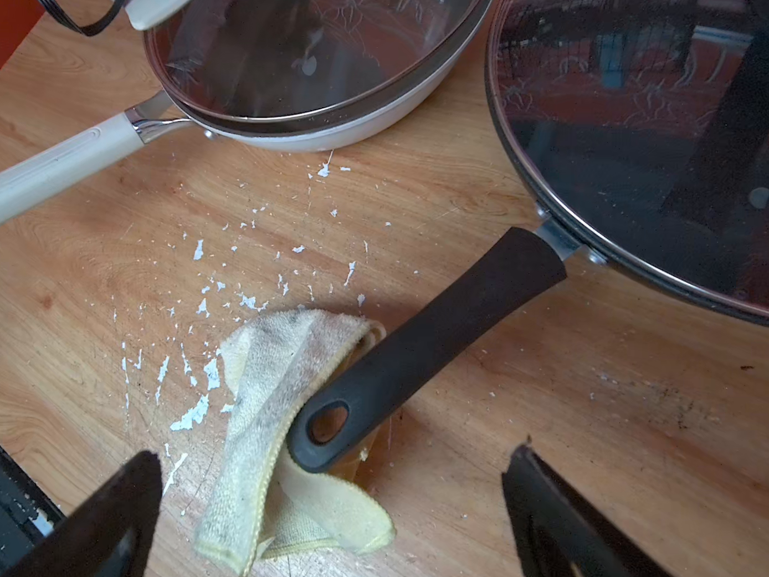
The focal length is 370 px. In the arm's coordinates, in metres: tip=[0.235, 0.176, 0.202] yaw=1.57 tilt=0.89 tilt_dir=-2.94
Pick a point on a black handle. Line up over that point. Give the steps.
Black handle: at (518, 269)
Spot straight below the gripper: (399, 443)
Offset right in the image ~ 0.073 m
Offset up in the image ~ 0.080 m
Image right, in the arm's axes = (cos(yaw), sin(yaw)) = (cos(1.57), sin(1.57)) = (0.001, 1.000)
Image up, in the arm's axes = (-sin(yaw), cos(yaw)) = (-1.000, 0.001)
Move = offset right * image right + offset up * image up = 0.073 * (0.001, 1.000) + 0.080 * (-1.000, 0.001) = (-0.080, 0.073) m
New position = tip + move = (0.235, 0.176) + (-0.080, 0.073) = (0.155, 0.249) m
Length of the move = sqrt((-0.080)**2 + 0.073**2) = 0.108 m
Lined up to begin with (within 0.02 m)? 0.108 >= 0.02, so no
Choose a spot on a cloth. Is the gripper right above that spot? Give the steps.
Cloth: at (270, 352)
Spot straight below the gripper: (399, 443)
Offset right in the image ~ -0.085 m
Offset up in the image ~ 0.056 m
Image right, in the arm's axes = (cos(yaw), sin(yaw)) = (cos(1.57), sin(1.57)) = (0.001, 1.000)
Image up, in the arm's axes = (-sin(yaw), cos(yaw)) = (-1.000, 0.001)
Move = offset right * image right + offset up * image up = -0.085 * (0.001, 1.000) + 0.056 * (-1.000, 0.001) = (-0.056, -0.085) m
New position = tip + move = (0.235, 0.176) + (-0.056, -0.085) = (0.179, 0.091) m
Length of the move = sqrt((-0.056)**2 + (-0.085)**2) = 0.102 m
Lined up (within 0.02 m)? 0.102 >= 0.02, so no
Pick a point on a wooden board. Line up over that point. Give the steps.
Wooden board: at (706, 422)
Spot straight below the gripper: (399, 443)
Offset right in the image ~ 0.186 m
Offset up in the image ~ 0.014 m
Image right, in the arm's axes = (cos(yaw), sin(yaw)) = (cos(1.57), sin(1.57)) = (0.001, 1.000)
Image up, in the arm's axes = (-sin(yaw), cos(yaw)) = (-1.000, 0.001)
Move = offset right * image right + offset up * image up = 0.186 * (0.001, 1.000) + 0.014 * (-1.000, 0.001) = (-0.014, 0.186) m
New position = tip + move = (0.235, 0.176) + (-0.014, 0.186) = (0.221, 0.362) m
Length of the move = sqrt((-0.014)**2 + 0.186**2) = 0.187 m
Lined up to begin with (within 0.02 m)? 0.187 >= 0.02, so no
